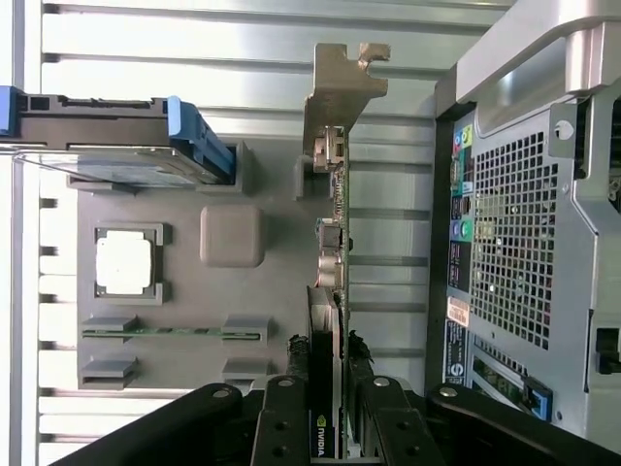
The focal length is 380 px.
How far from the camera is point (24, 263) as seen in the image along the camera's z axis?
319 millimetres

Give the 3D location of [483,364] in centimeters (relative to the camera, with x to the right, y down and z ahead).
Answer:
(12.6, 9.2, 27.5)

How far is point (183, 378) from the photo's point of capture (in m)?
0.32

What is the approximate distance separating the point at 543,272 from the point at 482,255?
6.5 cm

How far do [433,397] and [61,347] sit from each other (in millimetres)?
338

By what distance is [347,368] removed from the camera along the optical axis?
13.3 centimetres

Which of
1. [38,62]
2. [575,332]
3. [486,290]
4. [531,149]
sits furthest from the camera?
[38,62]

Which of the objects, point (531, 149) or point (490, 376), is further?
point (490, 376)

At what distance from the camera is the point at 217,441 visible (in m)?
0.09

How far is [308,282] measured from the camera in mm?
321

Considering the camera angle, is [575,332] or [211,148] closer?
[575,332]

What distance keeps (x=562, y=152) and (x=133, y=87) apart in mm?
314

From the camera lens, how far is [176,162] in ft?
0.63

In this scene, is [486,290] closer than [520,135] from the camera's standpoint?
No

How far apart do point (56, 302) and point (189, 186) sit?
156 millimetres

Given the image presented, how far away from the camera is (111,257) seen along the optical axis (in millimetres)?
296

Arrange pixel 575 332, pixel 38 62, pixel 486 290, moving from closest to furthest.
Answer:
pixel 575 332, pixel 486 290, pixel 38 62

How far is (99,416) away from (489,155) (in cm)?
37.5

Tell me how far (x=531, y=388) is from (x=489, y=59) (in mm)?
187

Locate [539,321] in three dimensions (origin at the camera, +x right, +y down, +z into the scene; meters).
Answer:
(0.119, 0.044, 0.195)

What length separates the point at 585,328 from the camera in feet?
0.54

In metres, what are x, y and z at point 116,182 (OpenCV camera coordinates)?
(-0.140, -0.040, 0.276)

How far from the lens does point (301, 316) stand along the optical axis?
32.2 cm
